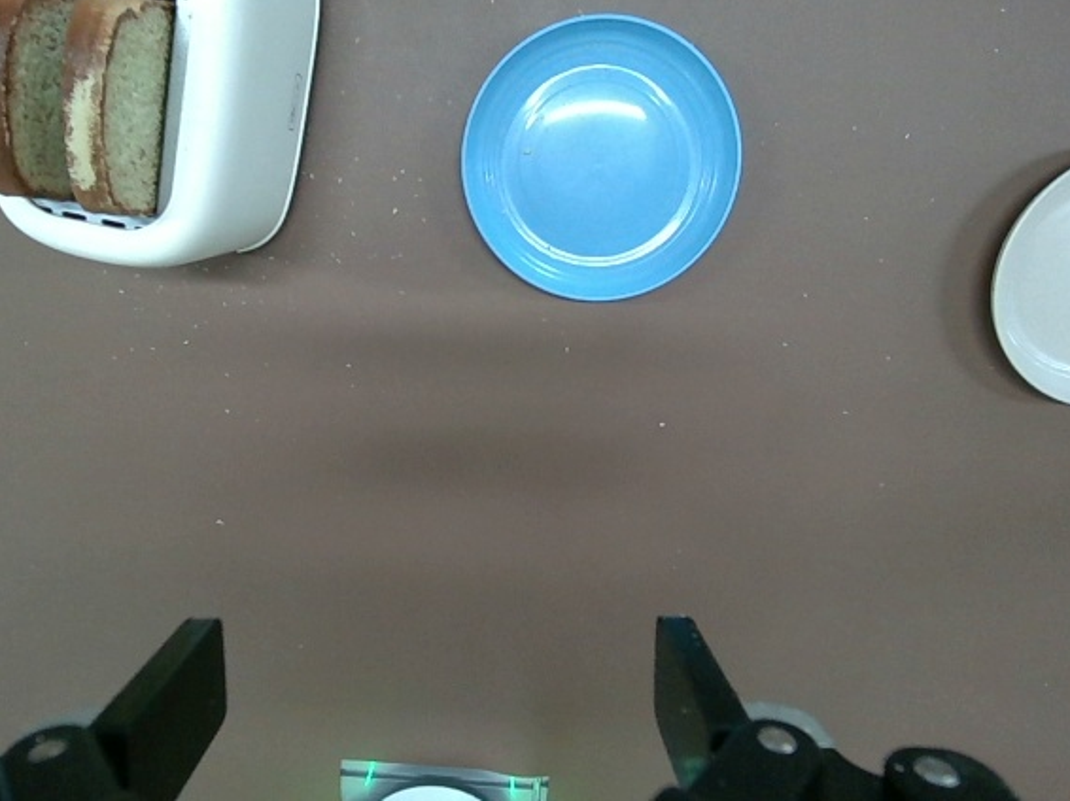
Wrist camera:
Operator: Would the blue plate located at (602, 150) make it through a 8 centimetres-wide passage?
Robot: nope
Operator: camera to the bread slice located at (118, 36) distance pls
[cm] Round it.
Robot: Roughly 32 centimetres from the viewpoint.
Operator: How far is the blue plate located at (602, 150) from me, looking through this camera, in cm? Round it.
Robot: About 53 centimetres from the camera.
